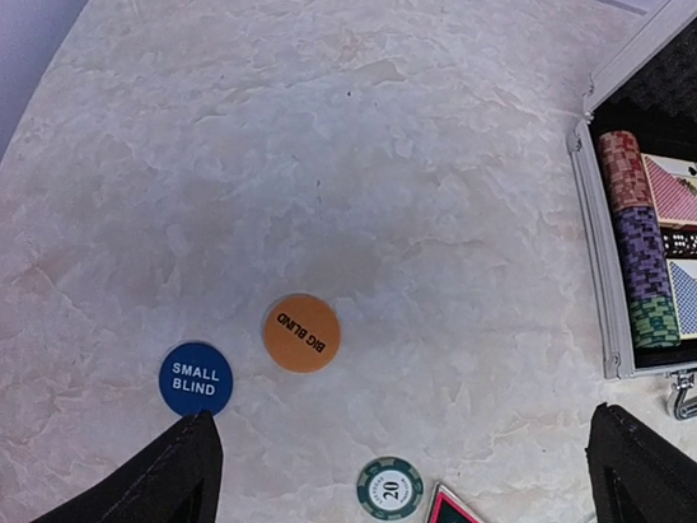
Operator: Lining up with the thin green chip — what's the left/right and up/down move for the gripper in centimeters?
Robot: left: 0.6, down: 16.3
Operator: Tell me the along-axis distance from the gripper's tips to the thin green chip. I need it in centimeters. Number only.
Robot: 8.2
